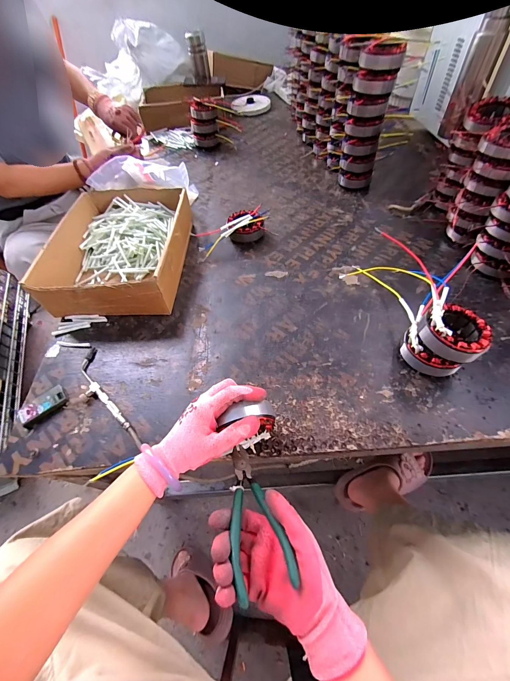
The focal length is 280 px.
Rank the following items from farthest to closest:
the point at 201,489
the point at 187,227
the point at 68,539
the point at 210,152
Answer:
the point at 210,152
the point at 201,489
the point at 187,227
the point at 68,539

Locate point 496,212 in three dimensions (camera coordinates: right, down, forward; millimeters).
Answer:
(415, -219, 484)

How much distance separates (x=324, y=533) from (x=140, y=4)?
222.3 centimetres

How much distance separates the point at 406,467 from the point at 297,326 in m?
0.449

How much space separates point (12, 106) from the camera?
0.847m

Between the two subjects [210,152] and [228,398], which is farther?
[210,152]

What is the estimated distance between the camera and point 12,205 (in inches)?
32.12

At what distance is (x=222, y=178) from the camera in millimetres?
843

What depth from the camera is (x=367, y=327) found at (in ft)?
1.640

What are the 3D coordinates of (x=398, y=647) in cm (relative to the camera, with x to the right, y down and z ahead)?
(17.8, 37.9, 34.9)

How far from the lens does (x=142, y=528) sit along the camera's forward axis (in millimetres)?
821

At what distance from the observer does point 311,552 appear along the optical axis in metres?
0.276

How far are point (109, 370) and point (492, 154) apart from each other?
742mm

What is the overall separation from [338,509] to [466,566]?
18.03 inches

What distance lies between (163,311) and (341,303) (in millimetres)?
335

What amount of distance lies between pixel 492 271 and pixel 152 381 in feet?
2.098

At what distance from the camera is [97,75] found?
3.946ft

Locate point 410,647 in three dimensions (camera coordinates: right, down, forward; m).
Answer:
(0.189, 0.374, 0.343)

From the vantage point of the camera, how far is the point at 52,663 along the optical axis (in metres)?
0.328

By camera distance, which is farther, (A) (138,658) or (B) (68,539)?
(A) (138,658)

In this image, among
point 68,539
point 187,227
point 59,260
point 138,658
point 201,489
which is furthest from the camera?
point 201,489

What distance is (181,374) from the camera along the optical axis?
0.466m

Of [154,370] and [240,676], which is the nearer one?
[154,370]
